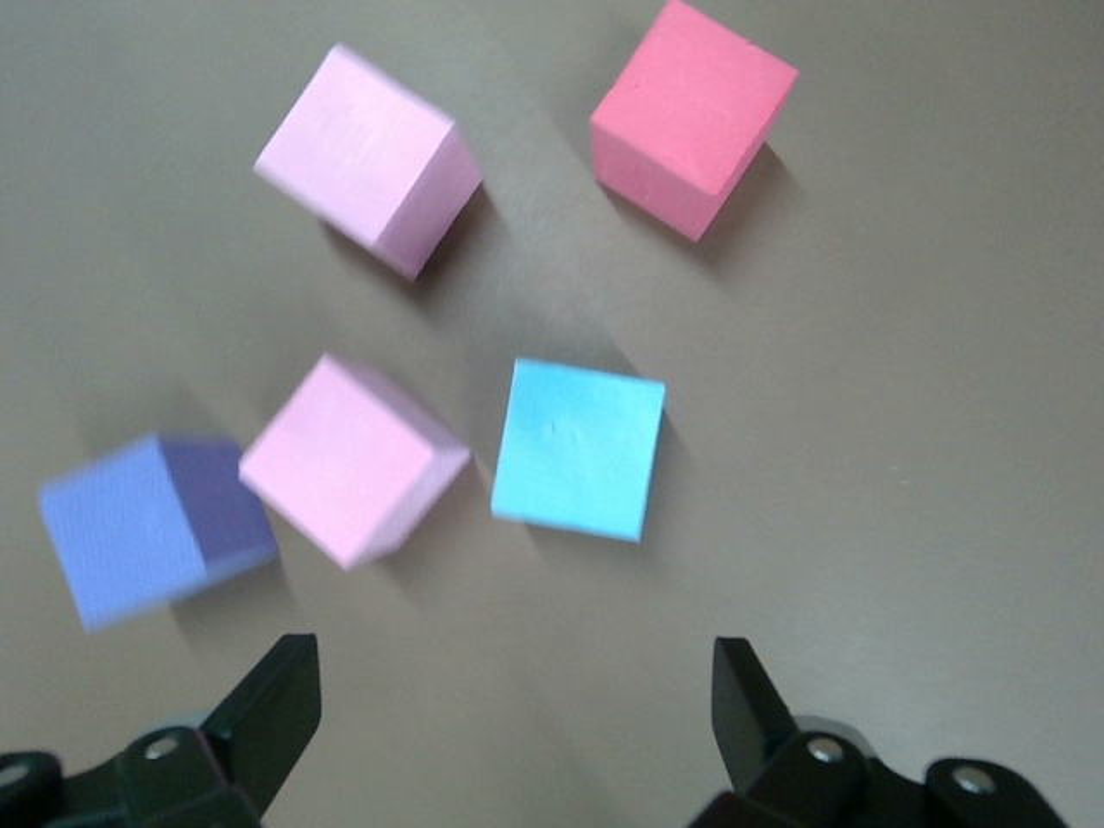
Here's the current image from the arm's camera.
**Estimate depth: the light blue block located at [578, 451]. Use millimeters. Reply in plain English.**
From the lens, the light blue block located at [578, 451] is about 261 millimeters away.

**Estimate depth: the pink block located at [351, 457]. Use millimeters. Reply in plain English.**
From the lens, the pink block located at [351, 457] is about 270 millimeters away.

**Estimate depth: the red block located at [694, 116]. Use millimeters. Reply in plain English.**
From the lens, the red block located at [694, 116] is about 260 millimeters away.

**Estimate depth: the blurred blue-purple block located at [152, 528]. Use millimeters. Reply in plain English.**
From the lens, the blurred blue-purple block located at [152, 528] is about 276 millimeters away.

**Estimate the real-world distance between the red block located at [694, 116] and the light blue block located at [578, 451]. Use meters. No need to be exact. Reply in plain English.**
The segment joining the red block located at [694, 116] and the light blue block located at [578, 451] has a length of 0.14 meters.

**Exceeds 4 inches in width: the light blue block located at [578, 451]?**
no

